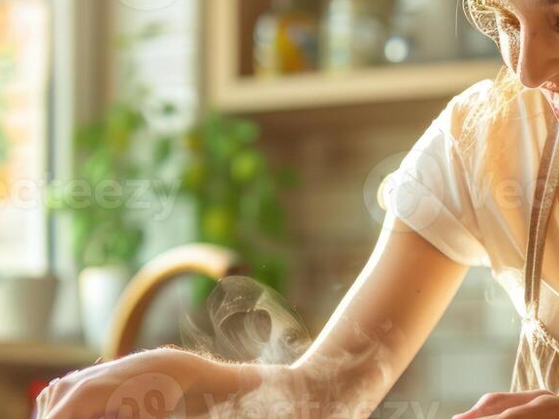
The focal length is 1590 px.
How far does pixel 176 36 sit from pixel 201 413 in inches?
86.9

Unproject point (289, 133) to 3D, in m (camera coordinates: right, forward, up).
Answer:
(0.02, 3.59, 0.17)

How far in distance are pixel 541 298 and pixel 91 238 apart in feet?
6.08

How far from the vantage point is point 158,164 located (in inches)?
130

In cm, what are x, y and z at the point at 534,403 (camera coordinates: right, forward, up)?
(16, 100, -12)

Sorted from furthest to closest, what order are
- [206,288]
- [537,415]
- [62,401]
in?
[206,288] > [62,401] > [537,415]

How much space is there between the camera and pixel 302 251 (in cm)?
359

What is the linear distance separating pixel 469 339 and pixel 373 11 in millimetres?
732

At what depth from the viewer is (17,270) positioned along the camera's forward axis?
134 inches

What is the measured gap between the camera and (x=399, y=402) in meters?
3.27

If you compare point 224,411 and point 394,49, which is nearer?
point 224,411

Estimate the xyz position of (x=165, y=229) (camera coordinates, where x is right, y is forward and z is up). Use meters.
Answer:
(-0.25, 3.44, -0.04)

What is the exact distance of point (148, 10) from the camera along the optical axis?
3.52m

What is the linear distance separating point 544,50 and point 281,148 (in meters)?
2.25

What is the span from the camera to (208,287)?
120 inches

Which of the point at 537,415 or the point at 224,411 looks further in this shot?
the point at 224,411

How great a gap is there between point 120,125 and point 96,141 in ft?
0.26

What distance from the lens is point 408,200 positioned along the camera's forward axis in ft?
5.32

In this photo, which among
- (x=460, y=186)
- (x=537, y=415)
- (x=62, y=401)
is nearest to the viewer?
(x=537, y=415)

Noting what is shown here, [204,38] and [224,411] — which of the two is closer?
[224,411]

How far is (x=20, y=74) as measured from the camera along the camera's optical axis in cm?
343

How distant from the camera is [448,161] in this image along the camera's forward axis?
5.33 feet

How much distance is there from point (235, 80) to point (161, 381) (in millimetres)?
2058
